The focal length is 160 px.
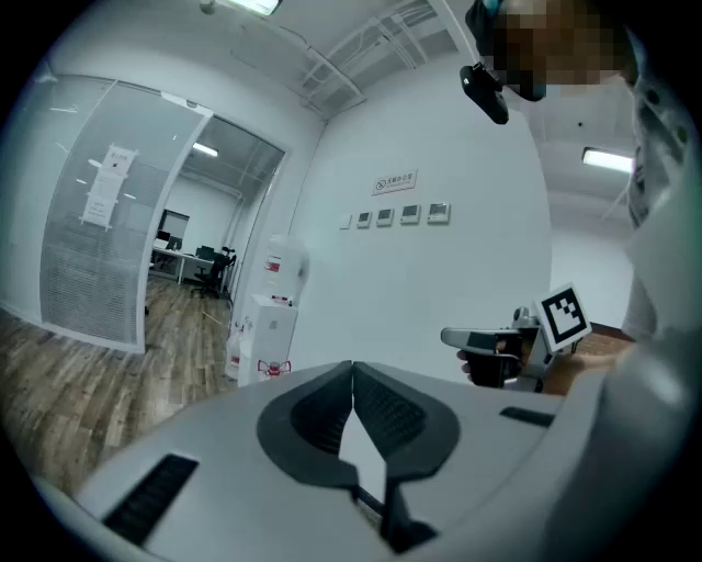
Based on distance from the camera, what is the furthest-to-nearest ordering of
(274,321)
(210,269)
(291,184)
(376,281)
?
(210,269)
(291,184)
(274,321)
(376,281)

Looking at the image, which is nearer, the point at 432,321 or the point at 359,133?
the point at 432,321

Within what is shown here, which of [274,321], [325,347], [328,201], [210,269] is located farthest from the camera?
[210,269]

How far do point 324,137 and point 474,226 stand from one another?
2.005 metres

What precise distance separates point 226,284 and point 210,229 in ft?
5.058

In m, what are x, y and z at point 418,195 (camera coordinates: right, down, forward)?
(0.307, -0.387, 0.677)

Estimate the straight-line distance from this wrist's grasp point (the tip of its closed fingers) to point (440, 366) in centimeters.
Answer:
54.7

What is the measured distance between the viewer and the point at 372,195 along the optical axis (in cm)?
87.3

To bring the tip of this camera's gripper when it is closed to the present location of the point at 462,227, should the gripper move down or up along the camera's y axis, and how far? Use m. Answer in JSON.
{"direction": "up", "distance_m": 0.251}

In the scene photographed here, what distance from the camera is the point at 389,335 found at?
0.655m

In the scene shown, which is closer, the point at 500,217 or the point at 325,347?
the point at 500,217

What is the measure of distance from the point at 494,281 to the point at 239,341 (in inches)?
65.99

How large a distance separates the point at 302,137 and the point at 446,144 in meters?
1.751

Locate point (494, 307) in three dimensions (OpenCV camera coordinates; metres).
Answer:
(0.450, 0.085, 0.424)

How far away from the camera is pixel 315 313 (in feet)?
3.337

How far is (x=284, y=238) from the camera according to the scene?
103.0cm

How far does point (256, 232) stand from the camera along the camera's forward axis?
4.883 ft

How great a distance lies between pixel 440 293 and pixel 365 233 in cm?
48.8

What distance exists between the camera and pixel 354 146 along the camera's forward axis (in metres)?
1.112

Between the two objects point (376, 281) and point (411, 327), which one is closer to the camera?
point (411, 327)

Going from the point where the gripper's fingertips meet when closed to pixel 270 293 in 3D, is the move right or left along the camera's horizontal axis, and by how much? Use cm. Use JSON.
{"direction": "left", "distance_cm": 55.2}

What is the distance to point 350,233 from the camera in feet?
3.066

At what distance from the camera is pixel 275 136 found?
54.32 inches

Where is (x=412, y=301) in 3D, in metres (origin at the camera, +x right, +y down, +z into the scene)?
(0.241, 0.079, 0.619)

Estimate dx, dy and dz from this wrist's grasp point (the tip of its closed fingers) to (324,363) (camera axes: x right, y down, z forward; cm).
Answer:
(-16.0, 41.8, 77.0)

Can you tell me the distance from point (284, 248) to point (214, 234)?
4220 mm

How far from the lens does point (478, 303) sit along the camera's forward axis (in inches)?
18.08
